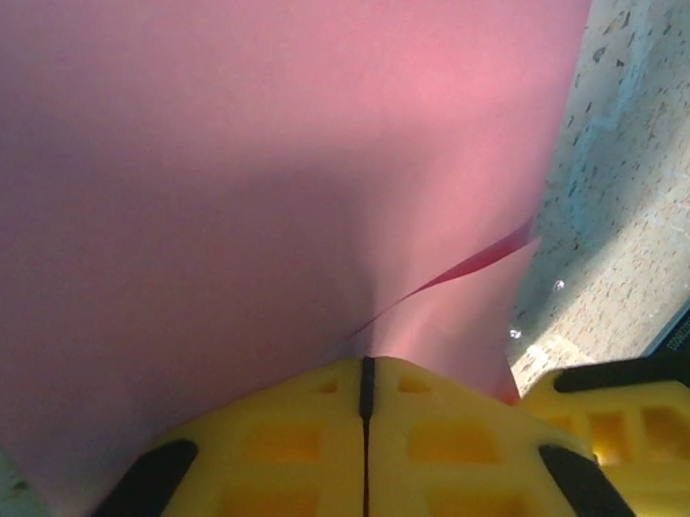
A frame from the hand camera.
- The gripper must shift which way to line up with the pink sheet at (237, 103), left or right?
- My answer: left.
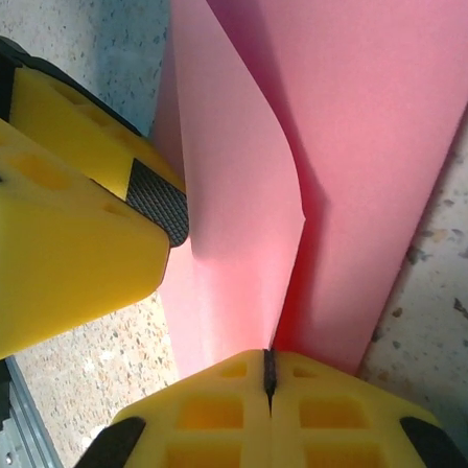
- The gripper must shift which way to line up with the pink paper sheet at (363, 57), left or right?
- My answer: right.
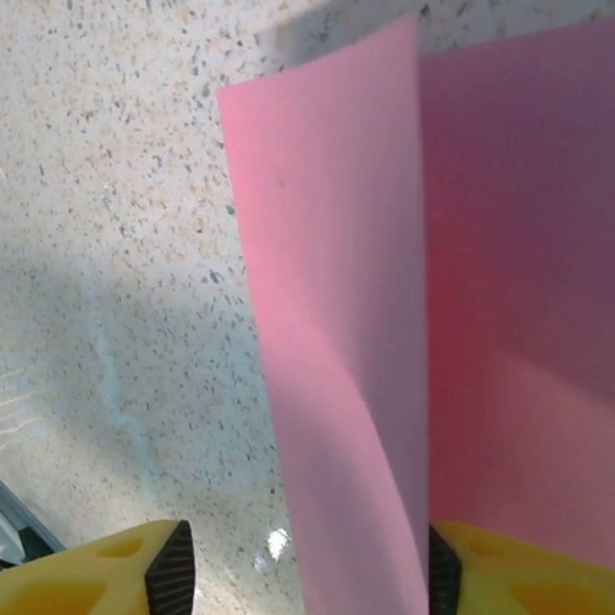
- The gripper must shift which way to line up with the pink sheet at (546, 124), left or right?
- My answer: right.
